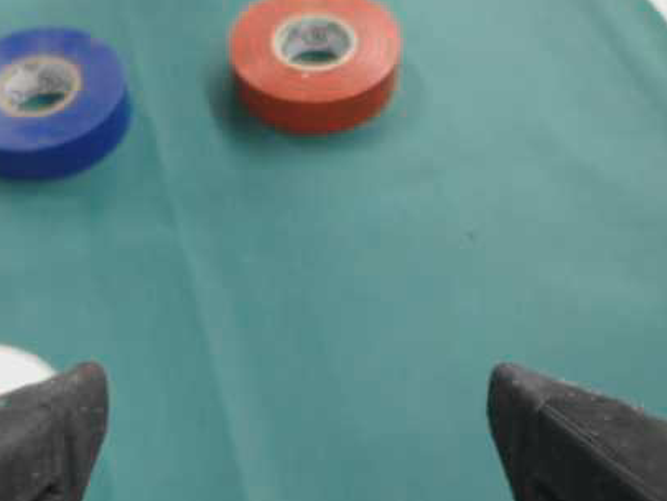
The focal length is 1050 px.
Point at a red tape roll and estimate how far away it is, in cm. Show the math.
Position in the image: (313, 50)
Edge pixels: (231, 59), (397, 59)
Size in the image = 397 − 231 = 166 px
True size ≈ 7.1 cm
Distance from the camera = focal length × true size / size in the image = 1050 × 7.1 / 166 = 44.9 cm
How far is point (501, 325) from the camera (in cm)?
39.1
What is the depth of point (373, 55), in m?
0.447
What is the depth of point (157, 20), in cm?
49.2
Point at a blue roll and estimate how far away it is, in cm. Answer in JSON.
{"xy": [40, 99], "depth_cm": 45.1}
